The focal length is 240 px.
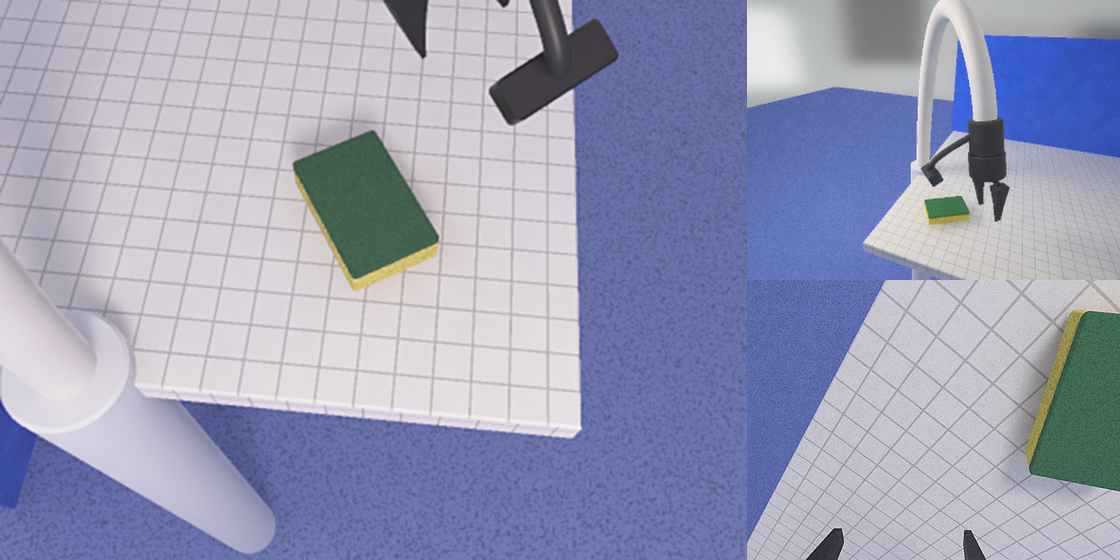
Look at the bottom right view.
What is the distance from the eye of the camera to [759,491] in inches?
69.45

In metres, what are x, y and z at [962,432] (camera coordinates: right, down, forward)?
(0.025, 0.011, 0.204)

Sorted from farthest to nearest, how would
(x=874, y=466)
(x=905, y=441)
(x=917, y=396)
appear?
(x=874, y=466) > (x=905, y=441) > (x=917, y=396)

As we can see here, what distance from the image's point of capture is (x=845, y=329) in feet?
3.52

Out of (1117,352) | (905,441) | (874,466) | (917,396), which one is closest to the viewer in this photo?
(1117,352)

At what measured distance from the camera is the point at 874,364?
0.19 metres

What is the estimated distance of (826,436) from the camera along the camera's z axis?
9.33 inches

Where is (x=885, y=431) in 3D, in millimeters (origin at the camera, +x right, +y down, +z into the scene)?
(-45, 11, 220)

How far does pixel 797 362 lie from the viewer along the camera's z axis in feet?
3.94

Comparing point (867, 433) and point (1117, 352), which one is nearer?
point (1117, 352)

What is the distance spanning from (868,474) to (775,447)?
1.58 m

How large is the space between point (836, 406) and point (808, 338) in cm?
110.8

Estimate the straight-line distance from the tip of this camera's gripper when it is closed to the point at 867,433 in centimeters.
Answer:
11.4

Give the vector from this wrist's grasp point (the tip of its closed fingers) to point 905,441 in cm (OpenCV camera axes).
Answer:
(-0.9, -4.6, 8.6)

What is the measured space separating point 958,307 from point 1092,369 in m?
0.09

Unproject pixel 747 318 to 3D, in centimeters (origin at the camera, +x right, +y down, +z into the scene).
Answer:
(-90.0, -49.3, 114.5)

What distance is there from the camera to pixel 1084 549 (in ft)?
0.77

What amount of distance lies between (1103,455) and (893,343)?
168 millimetres

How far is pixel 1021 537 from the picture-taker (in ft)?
0.81

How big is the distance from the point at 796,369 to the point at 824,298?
0.40m

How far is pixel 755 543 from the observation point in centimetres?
36.5

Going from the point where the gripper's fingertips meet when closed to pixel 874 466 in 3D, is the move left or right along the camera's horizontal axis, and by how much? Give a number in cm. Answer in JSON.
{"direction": "left", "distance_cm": 4.3}

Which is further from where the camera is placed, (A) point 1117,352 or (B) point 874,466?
(B) point 874,466

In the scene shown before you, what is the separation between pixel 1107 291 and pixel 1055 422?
0.08 m

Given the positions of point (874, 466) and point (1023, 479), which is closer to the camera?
point (1023, 479)

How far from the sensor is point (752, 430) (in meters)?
1.48
